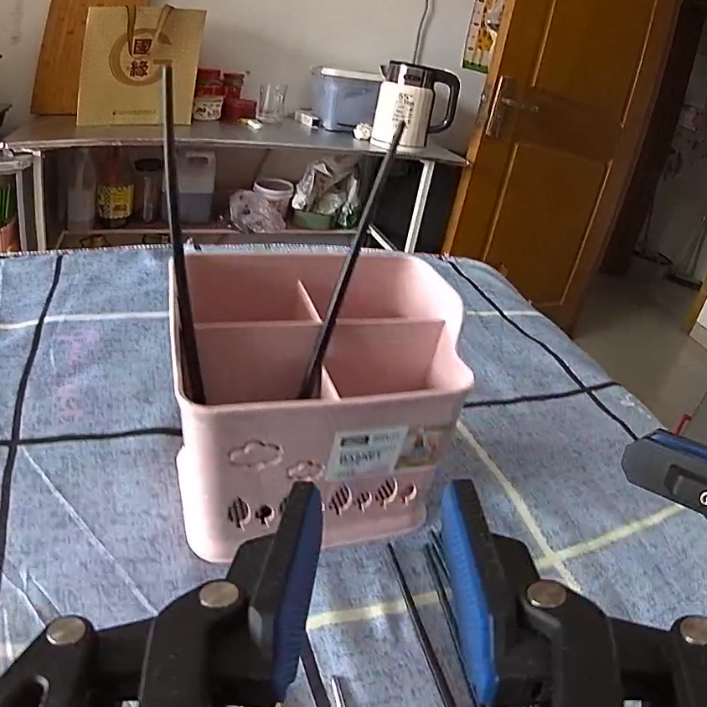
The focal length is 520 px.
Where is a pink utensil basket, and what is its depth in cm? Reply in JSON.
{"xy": [374, 436], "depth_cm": 24.8}
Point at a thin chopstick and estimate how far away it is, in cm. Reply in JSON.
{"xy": [318, 352], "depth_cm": 25.4}
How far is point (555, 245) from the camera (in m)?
1.73
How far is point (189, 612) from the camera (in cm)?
7.2
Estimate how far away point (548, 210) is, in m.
1.60
